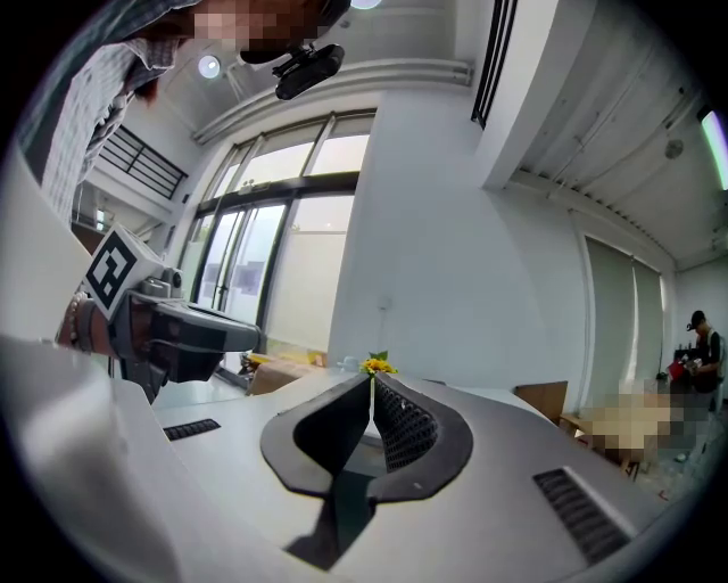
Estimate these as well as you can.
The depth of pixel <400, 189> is one hundred thirty-nine centimetres.
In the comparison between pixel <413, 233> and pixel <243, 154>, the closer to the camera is pixel <413, 233>.
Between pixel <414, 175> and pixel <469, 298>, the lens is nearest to pixel <469, 298>.
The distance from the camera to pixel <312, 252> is one hundred eighty-three centimetres.
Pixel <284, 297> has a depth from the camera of one hundred seventy-nine centimetres.
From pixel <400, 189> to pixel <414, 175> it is twenty-one centimetres.
